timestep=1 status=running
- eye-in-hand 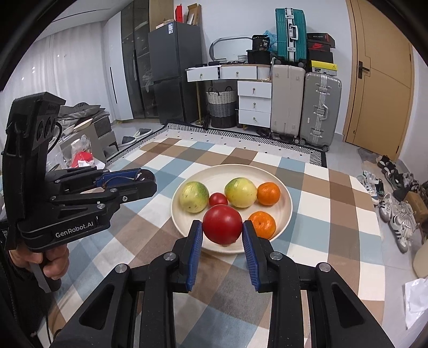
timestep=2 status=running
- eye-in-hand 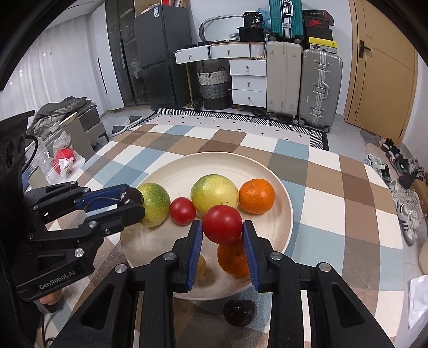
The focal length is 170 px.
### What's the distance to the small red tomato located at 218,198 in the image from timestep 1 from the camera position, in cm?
25.8

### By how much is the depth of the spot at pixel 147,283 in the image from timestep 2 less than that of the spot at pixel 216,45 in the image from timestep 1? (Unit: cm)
153.3

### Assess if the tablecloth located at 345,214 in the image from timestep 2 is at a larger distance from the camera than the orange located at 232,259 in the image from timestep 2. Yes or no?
yes

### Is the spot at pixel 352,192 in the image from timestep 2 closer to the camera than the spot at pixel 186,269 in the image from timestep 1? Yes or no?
no

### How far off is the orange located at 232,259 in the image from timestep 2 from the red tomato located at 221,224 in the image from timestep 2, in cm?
3.7

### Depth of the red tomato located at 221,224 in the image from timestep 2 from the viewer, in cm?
10.9

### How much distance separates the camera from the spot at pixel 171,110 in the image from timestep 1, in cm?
199.2

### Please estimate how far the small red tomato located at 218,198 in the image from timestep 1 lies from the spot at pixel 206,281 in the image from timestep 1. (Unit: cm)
12.7

